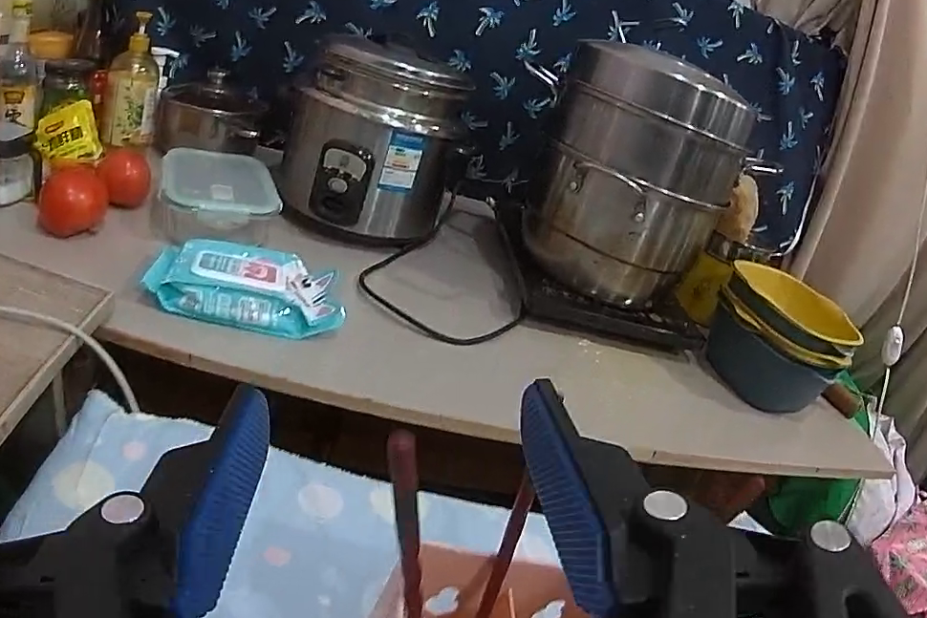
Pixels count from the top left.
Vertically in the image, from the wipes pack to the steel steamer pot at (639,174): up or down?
up
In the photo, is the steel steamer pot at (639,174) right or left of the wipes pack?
right
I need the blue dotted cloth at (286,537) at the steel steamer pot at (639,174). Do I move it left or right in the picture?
right
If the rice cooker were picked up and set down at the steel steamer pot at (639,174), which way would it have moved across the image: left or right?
right
